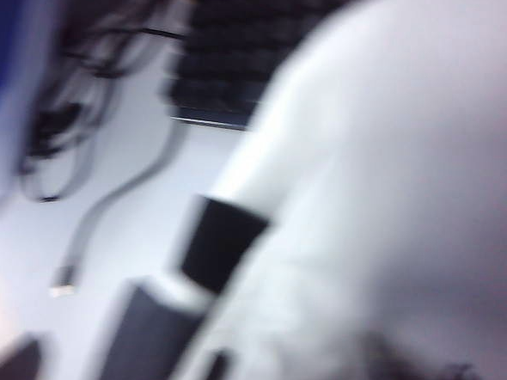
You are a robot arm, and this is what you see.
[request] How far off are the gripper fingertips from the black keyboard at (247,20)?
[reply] 21.8 cm
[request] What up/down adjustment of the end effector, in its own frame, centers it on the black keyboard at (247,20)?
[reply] up by 3.7 cm
